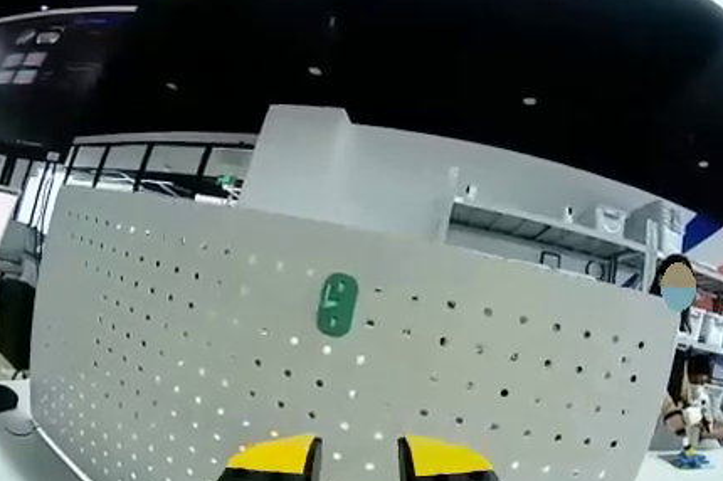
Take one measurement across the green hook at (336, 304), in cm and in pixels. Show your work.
True span ~ 4.5 cm
Edges: (331, 335), (343, 272)
Span in pixels = sqrt((343 - 331)**2 + (335 - 272)**2) = 64 px
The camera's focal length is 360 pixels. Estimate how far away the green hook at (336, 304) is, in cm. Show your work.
Distance = focal length * true span / span in pixels = 360 * 4.5 / 64 = 25.3 cm
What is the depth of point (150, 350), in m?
0.290
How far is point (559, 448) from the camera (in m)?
0.202
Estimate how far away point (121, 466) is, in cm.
28.8
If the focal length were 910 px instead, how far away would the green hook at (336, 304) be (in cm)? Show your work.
Distance = focal length * true span / span in pixels = 910 * 4.5 / 64 = 64.0 cm
